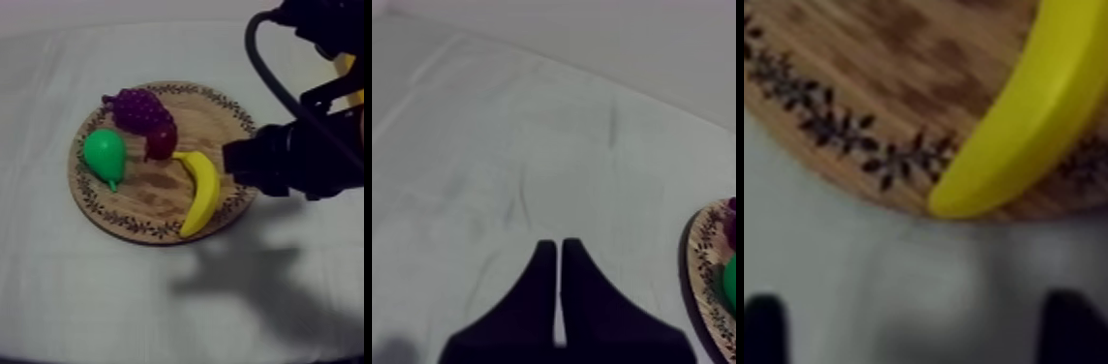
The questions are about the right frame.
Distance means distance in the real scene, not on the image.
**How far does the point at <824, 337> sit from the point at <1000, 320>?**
Around 8.0 cm

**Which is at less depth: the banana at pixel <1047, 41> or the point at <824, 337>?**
The banana at pixel <1047, 41>

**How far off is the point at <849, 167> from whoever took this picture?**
Around 34.2 cm

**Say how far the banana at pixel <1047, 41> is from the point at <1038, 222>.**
Around 7.6 cm

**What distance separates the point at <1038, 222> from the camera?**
Around 32.2 cm

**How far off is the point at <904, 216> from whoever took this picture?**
Around 34.4 cm

